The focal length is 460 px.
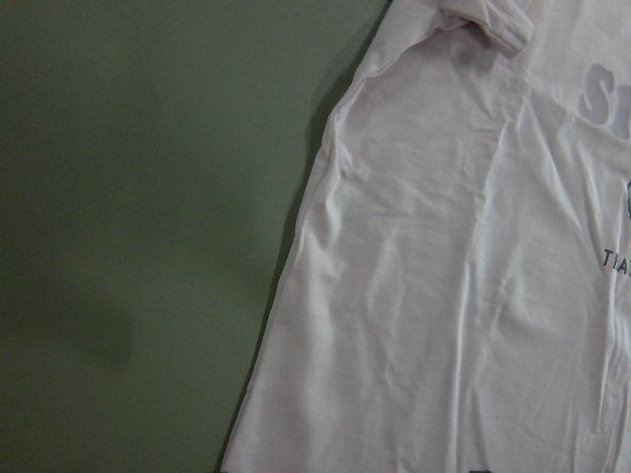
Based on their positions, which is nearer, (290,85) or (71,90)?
(71,90)

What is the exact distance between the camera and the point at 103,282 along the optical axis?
184 mm

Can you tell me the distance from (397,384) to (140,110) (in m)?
0.179

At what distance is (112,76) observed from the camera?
178 millimetres

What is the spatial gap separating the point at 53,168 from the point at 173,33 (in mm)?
71

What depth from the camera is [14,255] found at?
0.565 feet

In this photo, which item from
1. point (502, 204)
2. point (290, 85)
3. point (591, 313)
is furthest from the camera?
point (591, 313)

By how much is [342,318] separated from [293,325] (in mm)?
25

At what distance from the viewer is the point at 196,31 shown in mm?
188

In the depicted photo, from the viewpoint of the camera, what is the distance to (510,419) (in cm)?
26.8

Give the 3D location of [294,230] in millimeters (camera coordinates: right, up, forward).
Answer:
(-10, 4, 211)

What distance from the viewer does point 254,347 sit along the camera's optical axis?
209 mm

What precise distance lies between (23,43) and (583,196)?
0.956 ft

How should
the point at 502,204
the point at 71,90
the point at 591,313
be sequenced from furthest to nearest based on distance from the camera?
the point at 591,313 > the point at 502,204 > the point at 71,90

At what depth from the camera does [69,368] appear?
0.182m

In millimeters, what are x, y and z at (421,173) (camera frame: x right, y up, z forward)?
(53, 33, 232)

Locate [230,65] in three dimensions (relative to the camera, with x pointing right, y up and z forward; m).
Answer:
(-0.036, 0.073, 0.194)

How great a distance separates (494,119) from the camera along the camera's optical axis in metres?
0.245

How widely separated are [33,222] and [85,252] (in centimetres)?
2.1

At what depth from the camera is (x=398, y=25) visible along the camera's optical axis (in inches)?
8.28

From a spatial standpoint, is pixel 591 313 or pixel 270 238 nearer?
pixel 270 238

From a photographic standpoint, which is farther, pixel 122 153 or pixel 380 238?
pixel 380 238

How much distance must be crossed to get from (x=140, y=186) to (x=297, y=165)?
6.8 cm
